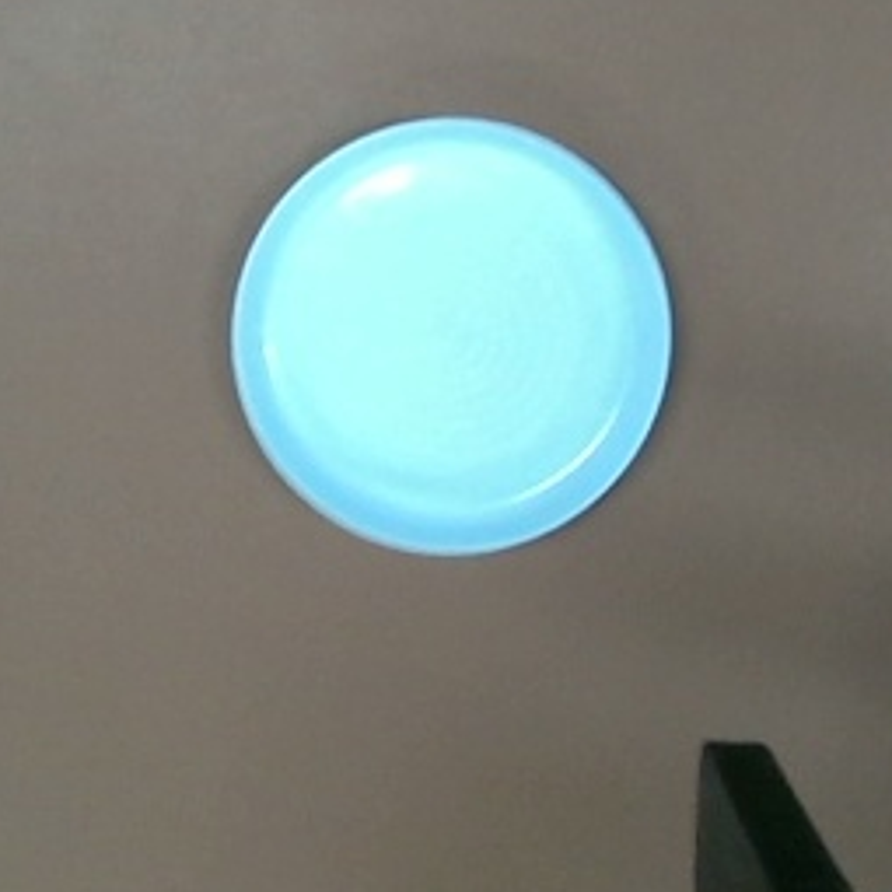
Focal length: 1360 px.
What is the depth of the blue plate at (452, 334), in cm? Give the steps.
Real span ≈ 18.8 cm
Edge pixels: (229, 335), (669, 335)
Apparent span = 669 − 229 = 440 px
Depth = focal length × real span ÷ apparent span = 1360 × 18.8 ÷ 440 = 58.1 cm
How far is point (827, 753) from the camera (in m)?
0.594
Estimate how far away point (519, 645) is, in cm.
60.3
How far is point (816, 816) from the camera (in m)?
0.597
